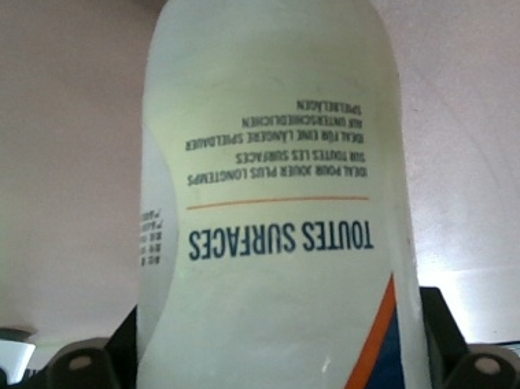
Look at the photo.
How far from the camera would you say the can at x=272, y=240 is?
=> About 112 mm
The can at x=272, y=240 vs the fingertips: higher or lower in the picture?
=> Higher
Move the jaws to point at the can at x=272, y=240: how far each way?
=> Left 2 mm / up 42 mm
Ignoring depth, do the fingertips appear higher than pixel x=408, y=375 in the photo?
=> Yes
